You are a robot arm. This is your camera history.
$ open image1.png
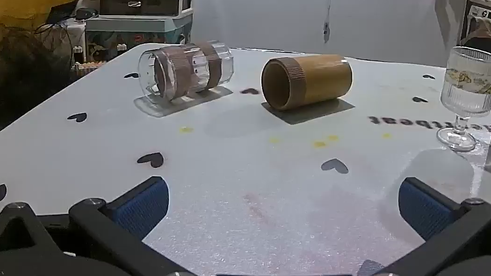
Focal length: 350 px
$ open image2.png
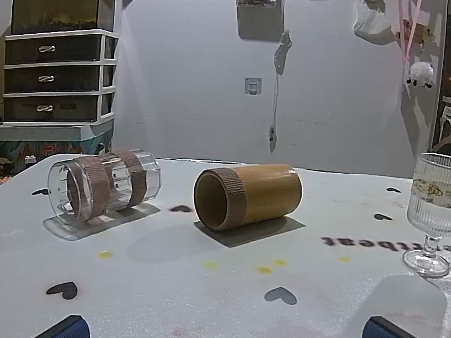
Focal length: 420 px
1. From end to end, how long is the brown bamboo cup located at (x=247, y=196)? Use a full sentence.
The maximum extent of the brown bamboo cup located at (x=247, y=196) is roughly 13.5cm.
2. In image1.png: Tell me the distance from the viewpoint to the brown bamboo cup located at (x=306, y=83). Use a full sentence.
The distance between the camera and the brown bamboo cup located at (x=306, y=83) comes out to 46.7cm.
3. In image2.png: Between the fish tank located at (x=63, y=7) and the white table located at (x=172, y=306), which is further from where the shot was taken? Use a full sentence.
As for the white table located at (x=172, y=306) and the fish tank located at (x=63, y=7), the farther away is the fish tank.
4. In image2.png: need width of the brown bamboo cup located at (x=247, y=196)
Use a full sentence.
To fit around the brown bamboo cup located at (x=247, y=196), the fingers should spread 7.0cm.
